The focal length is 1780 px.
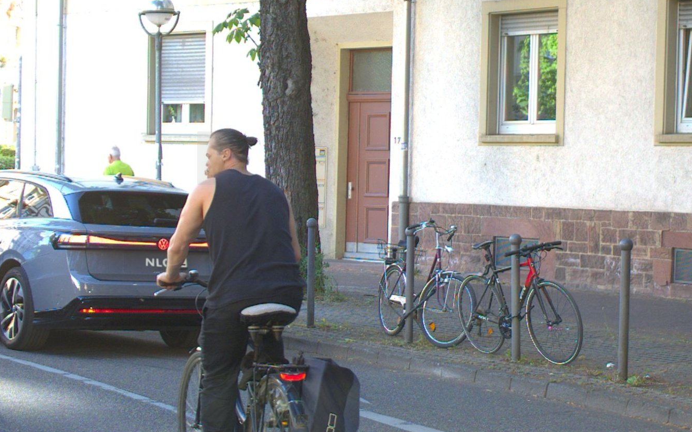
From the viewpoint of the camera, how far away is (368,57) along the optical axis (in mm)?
25592

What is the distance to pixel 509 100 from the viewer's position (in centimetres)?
2262

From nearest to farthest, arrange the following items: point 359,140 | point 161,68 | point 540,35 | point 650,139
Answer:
point 650,139 < point 540,35 < point 359,140 < point 161,68

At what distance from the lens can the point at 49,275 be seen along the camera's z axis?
14.9 metres

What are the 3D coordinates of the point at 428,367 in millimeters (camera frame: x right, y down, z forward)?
(680, 1244, 14727)

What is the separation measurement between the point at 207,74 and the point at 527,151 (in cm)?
662

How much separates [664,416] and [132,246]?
4.95 m

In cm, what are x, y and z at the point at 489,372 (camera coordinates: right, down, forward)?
(112, 122, 1395)

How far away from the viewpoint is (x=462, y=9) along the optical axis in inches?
910

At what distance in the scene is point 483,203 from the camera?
22.8 metres

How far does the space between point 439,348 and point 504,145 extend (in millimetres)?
7325

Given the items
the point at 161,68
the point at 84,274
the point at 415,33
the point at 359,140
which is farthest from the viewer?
the point at 161,68

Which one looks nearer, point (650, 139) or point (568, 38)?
point (650, 139)

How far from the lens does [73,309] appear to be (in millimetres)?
14664

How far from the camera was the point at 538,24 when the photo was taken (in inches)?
878

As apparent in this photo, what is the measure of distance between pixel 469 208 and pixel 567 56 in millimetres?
4276

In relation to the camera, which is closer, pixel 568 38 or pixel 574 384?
pixel 574 384

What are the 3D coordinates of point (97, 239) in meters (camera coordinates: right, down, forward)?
(-2.03, 0.19, 14.61)

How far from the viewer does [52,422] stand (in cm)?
1097

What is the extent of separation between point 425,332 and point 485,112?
7511 mm

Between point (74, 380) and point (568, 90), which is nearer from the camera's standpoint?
point (74, 380)

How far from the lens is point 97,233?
14.6 meters

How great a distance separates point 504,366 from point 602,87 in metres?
7.67
